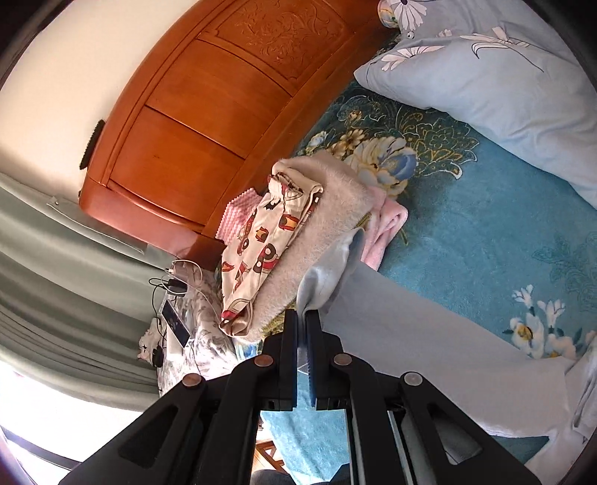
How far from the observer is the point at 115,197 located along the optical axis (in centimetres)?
50.9

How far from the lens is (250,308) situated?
321mm

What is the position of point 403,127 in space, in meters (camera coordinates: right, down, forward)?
(0.231, -0.283, 0.404)

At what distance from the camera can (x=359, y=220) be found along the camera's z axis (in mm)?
286

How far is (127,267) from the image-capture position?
0.753m

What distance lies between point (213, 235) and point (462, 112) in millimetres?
766

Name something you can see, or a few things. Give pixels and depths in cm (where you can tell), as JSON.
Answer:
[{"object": "carved wooden headboard", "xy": [224, 93], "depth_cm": 51.4}, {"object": "teal floral blanket", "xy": [485, 243], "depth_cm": 24.1}, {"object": "pale blue garment", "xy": [410, 336]}]

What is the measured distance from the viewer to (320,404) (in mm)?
67

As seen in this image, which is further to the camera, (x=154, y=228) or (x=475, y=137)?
(x=154, y=228)

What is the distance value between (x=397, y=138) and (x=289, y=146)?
379mm

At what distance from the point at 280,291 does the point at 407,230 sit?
226mm

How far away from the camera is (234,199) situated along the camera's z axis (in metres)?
0.684

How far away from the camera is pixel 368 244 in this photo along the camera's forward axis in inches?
12.89

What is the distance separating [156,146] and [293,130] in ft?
1.411

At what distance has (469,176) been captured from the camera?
0.279 m

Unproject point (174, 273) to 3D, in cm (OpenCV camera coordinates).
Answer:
(-40.1, 5.5, 66.9)

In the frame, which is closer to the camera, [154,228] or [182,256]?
[154,228]

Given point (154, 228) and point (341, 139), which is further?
point (154, 228)
